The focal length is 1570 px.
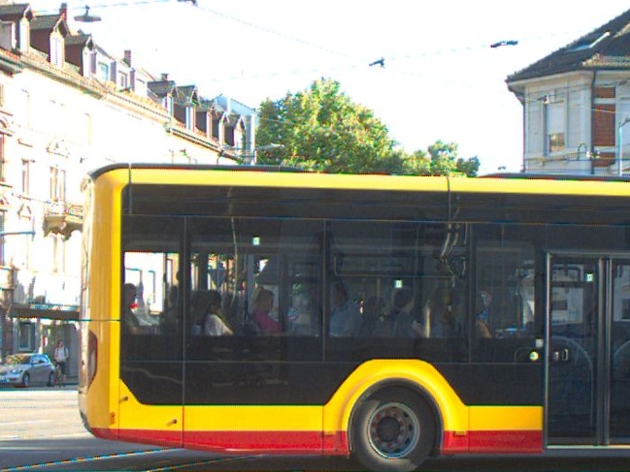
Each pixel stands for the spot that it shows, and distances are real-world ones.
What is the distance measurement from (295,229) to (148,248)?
2440 mm

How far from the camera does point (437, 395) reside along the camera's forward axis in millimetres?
17299

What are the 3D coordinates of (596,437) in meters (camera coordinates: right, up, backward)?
(3.19, -2.19, -17.81)

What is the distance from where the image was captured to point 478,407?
1742 centimetres

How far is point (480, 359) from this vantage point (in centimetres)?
1744

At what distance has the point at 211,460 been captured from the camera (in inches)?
709

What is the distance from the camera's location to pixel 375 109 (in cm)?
7221

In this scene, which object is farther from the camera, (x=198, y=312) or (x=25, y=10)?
(x=25, y=10)

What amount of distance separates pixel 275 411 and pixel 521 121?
147 ft

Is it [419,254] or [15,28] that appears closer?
[419,254]

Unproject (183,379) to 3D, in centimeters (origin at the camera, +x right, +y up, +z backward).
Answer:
(-141, -147, -1674)

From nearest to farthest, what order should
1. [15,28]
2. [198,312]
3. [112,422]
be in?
[112,422] → [198,312] → [15,28]

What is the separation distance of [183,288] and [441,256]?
165 inches

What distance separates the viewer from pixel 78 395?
54.3ft

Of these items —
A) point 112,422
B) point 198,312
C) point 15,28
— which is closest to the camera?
point 112,422

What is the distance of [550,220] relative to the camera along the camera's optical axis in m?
17.6

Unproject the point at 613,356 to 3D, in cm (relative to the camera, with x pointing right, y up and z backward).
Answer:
(335, -129, -1775)

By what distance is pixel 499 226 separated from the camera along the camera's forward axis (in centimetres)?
1749

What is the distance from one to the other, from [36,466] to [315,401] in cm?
310

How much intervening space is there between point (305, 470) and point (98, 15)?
19337mm

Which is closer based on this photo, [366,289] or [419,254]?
[366,289]

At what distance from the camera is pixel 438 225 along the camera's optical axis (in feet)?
56.6

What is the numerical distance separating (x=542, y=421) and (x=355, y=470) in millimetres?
3857
